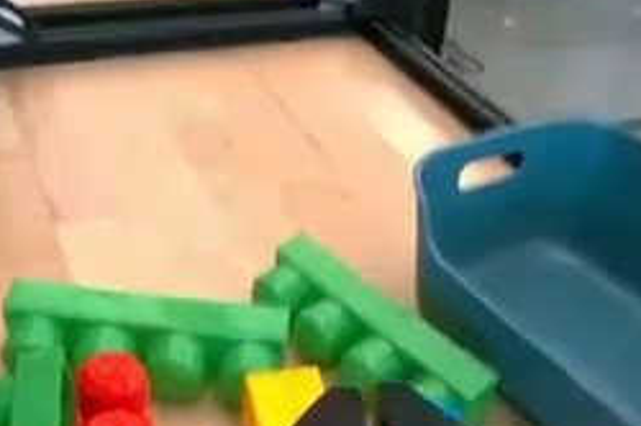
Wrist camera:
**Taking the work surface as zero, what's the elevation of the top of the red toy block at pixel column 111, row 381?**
1.5 inches

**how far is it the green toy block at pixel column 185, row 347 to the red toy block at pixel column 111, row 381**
1.7 inches

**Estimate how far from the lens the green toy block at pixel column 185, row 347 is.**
14.1 inches

